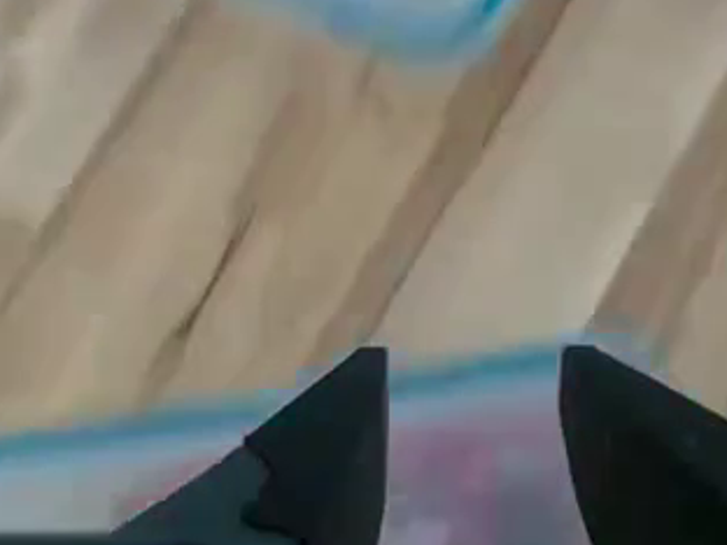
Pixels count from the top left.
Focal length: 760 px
How far does the point at (357, 157) lie from the point of view of this shot? [mm] Digits only.
312
How far away does the point at (278, 12) sit from the point where this was shot? [mm] Digits only.
331
How far off is the point at (103, 124) from the point at (278, 12)? [mm] Digits only.
92
Where along the depth axis is the point at (103, 124), counting from the camera? [mm] Digits only.
340
Tell me the distance from the camera to the point at (294, 434). [mm] Digits only.
77
